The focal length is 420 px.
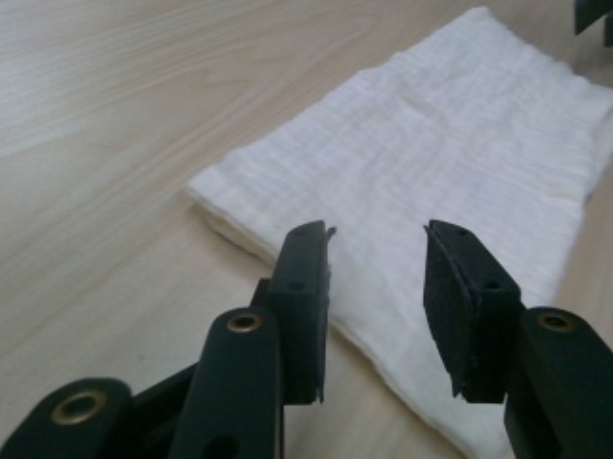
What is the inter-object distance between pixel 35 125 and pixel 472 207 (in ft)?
0.662

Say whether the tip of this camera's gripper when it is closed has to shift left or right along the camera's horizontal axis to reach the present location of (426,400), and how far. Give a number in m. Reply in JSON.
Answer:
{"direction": "right", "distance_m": 0.023}

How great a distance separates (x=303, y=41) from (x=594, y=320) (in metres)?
0.230

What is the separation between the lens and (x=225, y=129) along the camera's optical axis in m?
0.207

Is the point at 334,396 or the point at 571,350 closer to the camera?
the point at 571,350

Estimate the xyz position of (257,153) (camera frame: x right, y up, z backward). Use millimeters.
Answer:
(-21, 34, -187)

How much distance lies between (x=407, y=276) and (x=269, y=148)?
0.084m

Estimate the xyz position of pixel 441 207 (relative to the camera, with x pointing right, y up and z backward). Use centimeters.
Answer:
(6.4, 1.0, -19.3)

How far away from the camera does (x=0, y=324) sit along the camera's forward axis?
136 mm

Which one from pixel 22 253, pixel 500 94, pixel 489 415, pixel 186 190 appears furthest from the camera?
pixel 500 94

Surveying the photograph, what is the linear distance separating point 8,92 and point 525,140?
26.6 centimetres

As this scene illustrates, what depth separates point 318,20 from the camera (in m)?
0.292

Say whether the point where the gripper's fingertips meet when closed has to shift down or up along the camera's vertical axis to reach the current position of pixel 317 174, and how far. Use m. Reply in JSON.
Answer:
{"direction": "up", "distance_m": 0.032}

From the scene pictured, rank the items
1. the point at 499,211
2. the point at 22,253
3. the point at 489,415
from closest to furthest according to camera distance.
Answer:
the point at 489,415 < the point at 22,253 < the point at 499,211

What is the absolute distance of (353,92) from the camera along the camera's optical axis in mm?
225

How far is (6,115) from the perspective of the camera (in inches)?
7.44

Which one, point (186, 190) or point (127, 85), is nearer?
point (186, 190)

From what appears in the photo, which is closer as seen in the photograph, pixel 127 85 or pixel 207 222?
pixel 207 222

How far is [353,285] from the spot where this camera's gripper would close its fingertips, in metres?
0.047

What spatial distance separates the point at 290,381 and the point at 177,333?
0.257ft

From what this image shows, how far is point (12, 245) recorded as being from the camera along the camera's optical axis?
0.153 meters

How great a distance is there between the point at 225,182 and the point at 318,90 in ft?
0.323

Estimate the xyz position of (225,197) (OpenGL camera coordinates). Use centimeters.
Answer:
(-3.2, 1.3, -17.0)

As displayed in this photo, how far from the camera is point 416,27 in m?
0.314

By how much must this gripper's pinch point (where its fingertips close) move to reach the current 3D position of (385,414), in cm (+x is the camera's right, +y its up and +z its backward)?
(0.8, -5.4, -2.4)

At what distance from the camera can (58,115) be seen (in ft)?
0.637

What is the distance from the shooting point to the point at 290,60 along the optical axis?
0.833 feet
